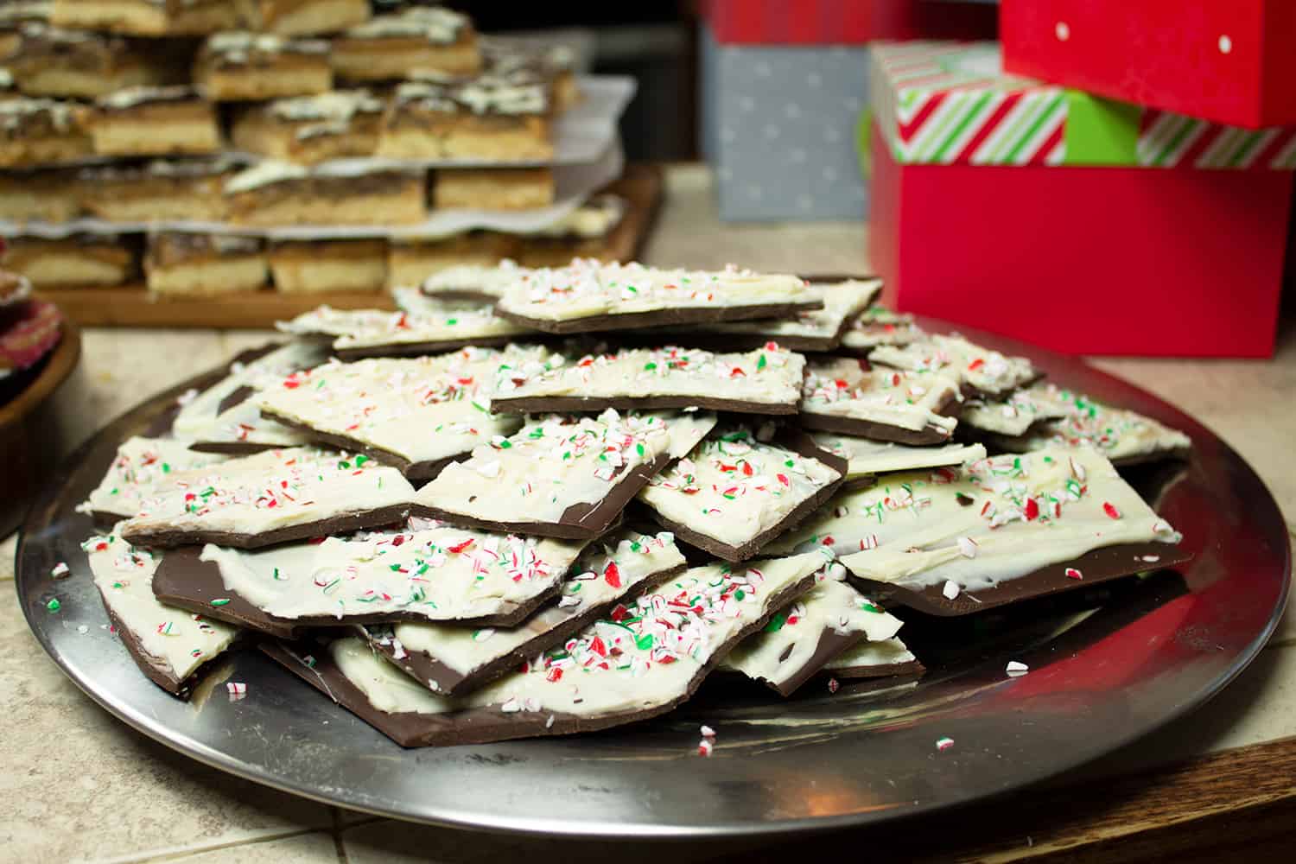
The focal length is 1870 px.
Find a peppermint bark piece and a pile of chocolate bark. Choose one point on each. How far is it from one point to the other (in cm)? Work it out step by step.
Peppermint bark piece: at (573, 669), depth ≈ 45.7 cm
Pile of chocolate bark: at (604, 493), depth ≈ 47.5 cm
Gap in the image plane ≈ 4.3 cm
Depth gap = 47.5 - 45.7 = 1.8 cm
Distance = √(gap in the image plane² + depth gap²) = √(4.3² + 1.8²) = 4.7 cm
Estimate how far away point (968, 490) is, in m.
0.52
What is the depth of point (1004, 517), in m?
0.51
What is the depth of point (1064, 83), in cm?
70.1
